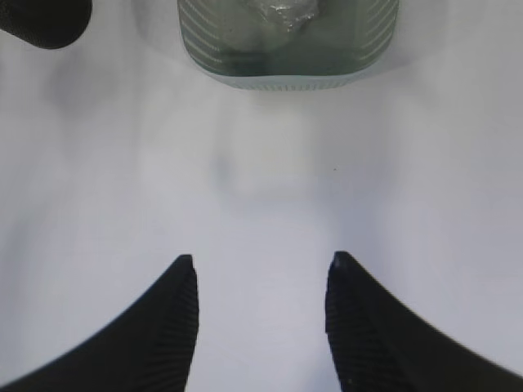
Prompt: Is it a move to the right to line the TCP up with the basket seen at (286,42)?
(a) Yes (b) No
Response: (a) Yes

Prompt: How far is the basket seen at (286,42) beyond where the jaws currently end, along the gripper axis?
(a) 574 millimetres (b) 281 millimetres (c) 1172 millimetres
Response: (b) 281 millimetres

